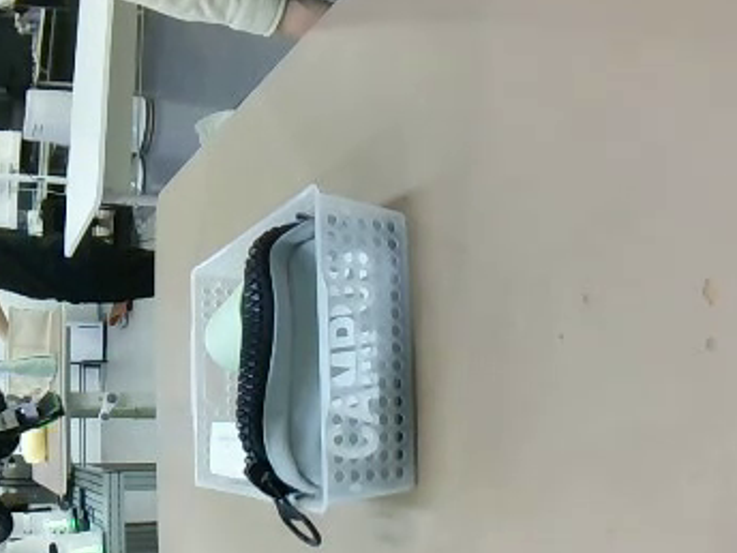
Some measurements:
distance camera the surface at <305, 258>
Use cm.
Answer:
53.5
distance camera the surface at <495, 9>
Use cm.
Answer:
46.2
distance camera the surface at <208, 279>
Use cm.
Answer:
73.5
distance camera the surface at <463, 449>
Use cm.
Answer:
46.7
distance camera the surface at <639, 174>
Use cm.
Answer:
35.9
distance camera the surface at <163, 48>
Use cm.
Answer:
393.1
